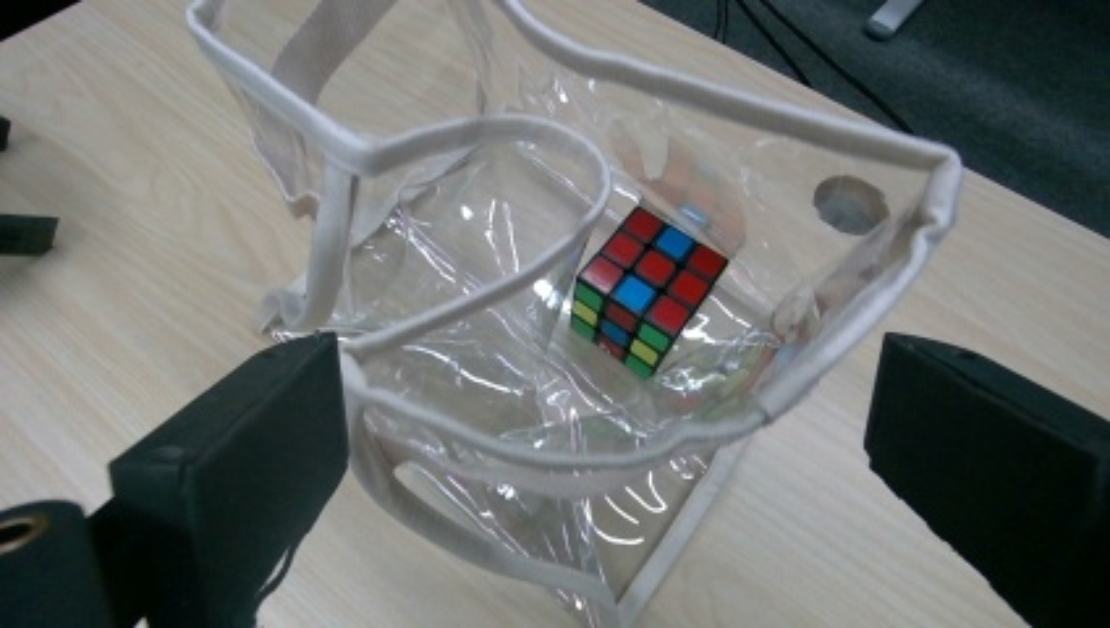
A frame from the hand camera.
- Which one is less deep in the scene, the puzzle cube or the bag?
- The puzzle cube
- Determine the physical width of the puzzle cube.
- About 5.6 cm
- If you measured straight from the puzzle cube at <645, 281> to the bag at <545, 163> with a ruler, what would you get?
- About 13.2 cm
